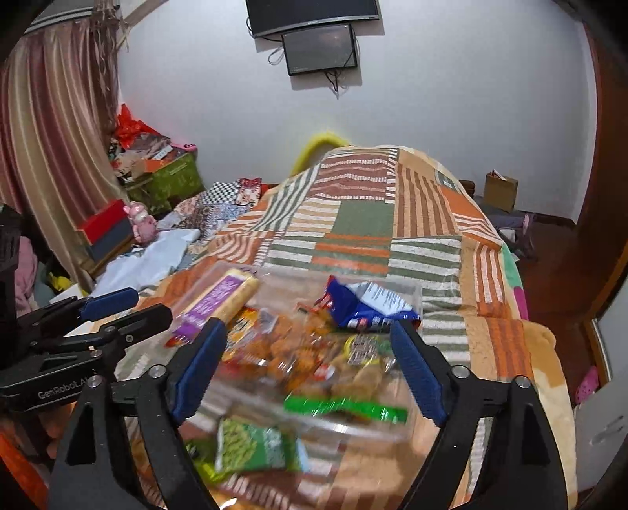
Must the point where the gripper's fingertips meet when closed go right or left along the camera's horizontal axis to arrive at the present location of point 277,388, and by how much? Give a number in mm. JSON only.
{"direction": "left", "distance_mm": 23}

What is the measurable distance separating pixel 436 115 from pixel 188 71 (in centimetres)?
165.8

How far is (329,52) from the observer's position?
0.944m

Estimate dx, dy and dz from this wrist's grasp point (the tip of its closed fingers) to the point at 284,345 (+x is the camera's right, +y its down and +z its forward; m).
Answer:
(-0.018, 0.030, 0.053)

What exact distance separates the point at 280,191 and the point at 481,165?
1.410 metres

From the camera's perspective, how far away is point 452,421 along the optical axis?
48 mm

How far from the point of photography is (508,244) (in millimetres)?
1035

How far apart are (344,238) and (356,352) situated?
0.267 metres

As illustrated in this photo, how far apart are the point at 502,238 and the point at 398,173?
1.027 m

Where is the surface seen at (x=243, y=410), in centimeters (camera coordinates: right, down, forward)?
(-6.5, 15.3, 20.8)

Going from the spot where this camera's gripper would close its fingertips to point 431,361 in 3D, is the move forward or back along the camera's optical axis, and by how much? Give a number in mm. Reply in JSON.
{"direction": "back", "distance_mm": 54}

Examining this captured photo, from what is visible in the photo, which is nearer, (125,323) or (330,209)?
(125,323)

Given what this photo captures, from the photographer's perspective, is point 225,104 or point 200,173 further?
point 200,173

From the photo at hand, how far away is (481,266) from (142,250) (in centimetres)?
110.5

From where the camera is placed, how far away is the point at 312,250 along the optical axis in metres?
0.391

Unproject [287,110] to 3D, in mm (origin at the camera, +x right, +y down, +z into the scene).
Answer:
(-122, -928, 1298)

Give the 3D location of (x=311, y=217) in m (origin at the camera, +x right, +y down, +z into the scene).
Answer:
(0.010, -0.086, 0.476)

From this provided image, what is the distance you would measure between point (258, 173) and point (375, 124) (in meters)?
0.867

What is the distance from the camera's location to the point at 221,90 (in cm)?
124.9

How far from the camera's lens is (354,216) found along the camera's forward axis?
45.2 centimetres

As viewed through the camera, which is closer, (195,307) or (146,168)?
(195,307)

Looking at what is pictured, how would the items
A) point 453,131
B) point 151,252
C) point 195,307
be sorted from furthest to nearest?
point 453,131 → point 151,252 → point 195,307

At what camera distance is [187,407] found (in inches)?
2.41

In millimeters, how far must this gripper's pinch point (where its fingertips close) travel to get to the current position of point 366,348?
63

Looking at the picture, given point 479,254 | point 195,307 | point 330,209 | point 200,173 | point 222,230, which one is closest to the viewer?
point 195,307

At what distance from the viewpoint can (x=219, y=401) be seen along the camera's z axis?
218 mm

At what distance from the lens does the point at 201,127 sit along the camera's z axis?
4.771 ft
